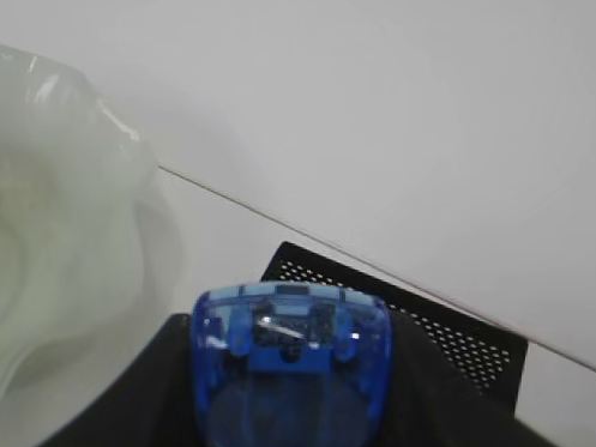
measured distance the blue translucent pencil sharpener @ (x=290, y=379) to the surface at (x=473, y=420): 1.5 in
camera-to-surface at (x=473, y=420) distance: 3.2 in
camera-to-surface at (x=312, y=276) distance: 6.7 in
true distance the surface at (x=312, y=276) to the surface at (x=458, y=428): 3.7 in
